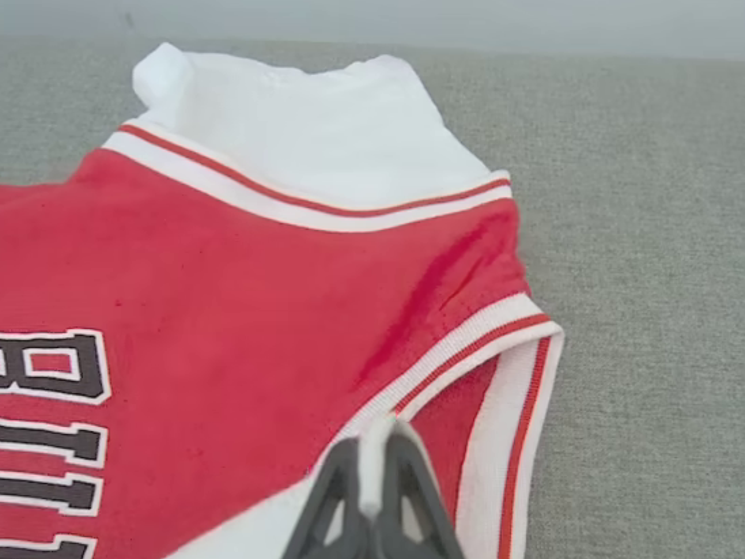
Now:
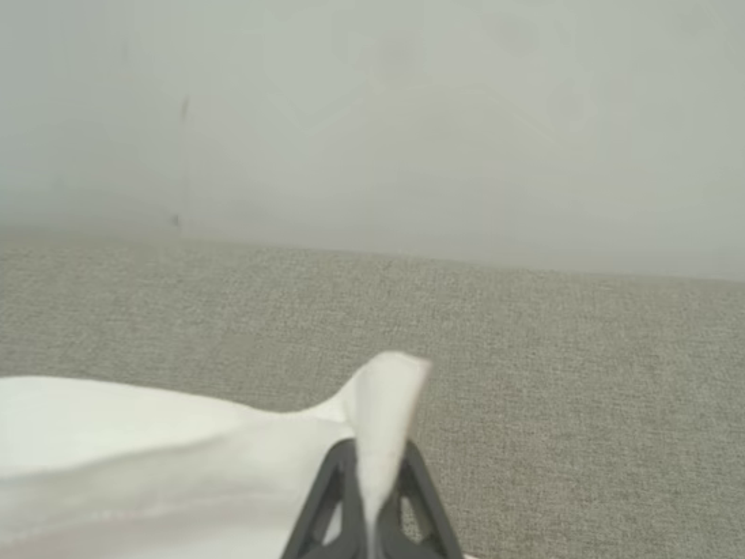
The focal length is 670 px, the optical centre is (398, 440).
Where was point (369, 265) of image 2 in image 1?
[355, 56]
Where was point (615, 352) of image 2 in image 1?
[612, 140]
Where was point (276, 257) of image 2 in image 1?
[255, 52]
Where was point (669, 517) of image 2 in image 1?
[665, 298]
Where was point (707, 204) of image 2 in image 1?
out of view
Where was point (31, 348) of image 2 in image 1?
[18, 166]
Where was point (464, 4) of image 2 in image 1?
out of view
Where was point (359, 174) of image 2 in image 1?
out of view
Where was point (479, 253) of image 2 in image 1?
[460, 42]
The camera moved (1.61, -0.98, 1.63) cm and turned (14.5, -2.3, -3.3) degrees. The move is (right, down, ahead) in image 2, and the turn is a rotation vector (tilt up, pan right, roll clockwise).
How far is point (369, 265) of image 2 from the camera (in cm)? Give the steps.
Match in image 1: (355, 56)
Lens distortion: small
Without the rotation = (355, 56) rotated by (-14.5, 2.3, 3.3) degrees = (400, 256)
Shift in x = 400 - 369 = 31 px
Pixels from centre = 400 - 398 = 2 px
Depth = (focal length · move right - pixels from centre · move ahead) / shift = (670 · 1.61 - 2 · 1.63) / 31 = (1078.7 - 3.26) / 31 = 1075.44 / 31 = 34.7 cm
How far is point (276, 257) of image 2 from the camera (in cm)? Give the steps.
Match in image 1: (255, 52)
Lens distortion: small
Without the rotation = (255, 52) rotated by (-14.5, 2.3, 3.3) degrees = (312, 249)
Shift in x = 312 - 276 = 36 px
Pixels from centre = 312 - 398 = -86 px
Depth = (focal length · move right - pixels from centre · move ahead) / shift = (670 · 1.61 - (-86) · 1.63) / 36 = (1078.7 - (-140.18)) / 36 = 1218.88 / 36 = 33.9 cm
